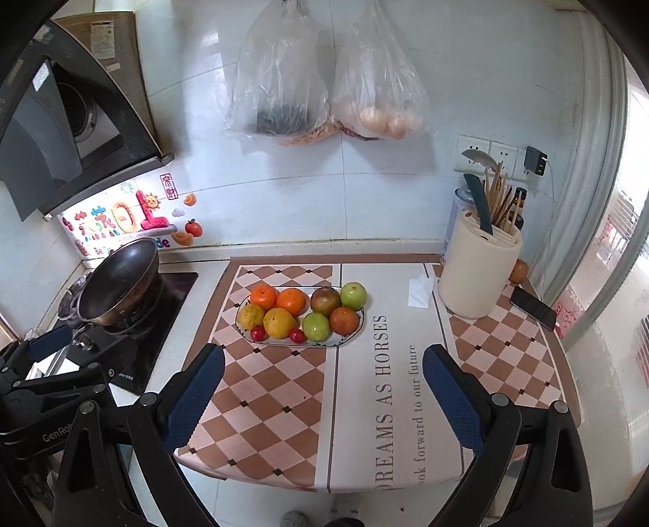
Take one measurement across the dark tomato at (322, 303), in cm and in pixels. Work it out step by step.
Real span ≈ 6.5 cm
Edge pixels: (313, 312), (336, 290)
Span in the image = √((336 - 313)² + (312 - 290)²) = 32 px
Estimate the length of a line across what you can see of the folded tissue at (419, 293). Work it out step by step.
Real span ≈ 7.9 cm
Edge pixels: (417, 307), (423, 273)
Span in the image = √((423 - 417)² + (307 - 273)²) = 35 px
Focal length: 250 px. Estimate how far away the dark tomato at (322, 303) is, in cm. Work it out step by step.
Distance from the camera = focal length · real span / span in the image = 250 · 6.5 / 32 = 50.8 cm
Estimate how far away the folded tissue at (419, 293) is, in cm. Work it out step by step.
Distance from the camera = focal length · real span / span in the image = 250 · 7.9 / 35 = 56.4 cm
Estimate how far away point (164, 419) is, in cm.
6.2
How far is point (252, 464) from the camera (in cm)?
32.1
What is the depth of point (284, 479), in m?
0.302
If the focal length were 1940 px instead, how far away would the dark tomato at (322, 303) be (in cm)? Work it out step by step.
Distance from the camera = focal length · real span / span in the image = 1940 · 6.5 / 32 = 394.1 cm
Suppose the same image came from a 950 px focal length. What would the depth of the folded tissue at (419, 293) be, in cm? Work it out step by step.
Distance from the camera = focal length · real span / span in the image = 950 · 7.9 / 35 = 214.4 cm
